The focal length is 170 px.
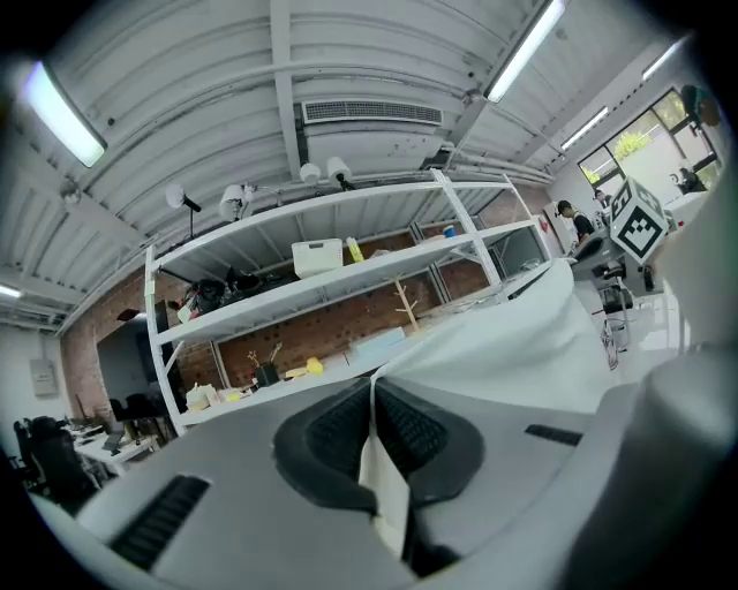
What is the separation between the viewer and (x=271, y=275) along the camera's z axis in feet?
2.556

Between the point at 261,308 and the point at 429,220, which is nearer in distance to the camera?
the point at 261,308

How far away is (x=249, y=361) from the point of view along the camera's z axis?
3.765 ft

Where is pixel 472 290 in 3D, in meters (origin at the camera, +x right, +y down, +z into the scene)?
(1.080, -0.037, 1.667)

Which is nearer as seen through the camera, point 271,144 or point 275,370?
point 275,370

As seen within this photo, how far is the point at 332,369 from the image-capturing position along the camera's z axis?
733 mm

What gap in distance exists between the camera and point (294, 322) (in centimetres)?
128.2

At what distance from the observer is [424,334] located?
2.587ft

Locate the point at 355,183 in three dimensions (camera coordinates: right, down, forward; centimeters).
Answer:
(-13.3, -111.8, 157.8)

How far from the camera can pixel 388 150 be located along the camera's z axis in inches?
52.76

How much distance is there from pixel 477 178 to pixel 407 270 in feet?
7.299

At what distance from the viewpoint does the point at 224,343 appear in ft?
3.670

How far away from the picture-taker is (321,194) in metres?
1.553

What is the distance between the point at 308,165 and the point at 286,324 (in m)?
1.127

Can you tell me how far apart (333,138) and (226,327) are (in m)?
1.529

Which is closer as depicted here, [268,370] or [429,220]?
[268,370]

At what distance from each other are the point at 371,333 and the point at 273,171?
1843mm

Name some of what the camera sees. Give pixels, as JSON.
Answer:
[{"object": "garment", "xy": [519, 347]}]
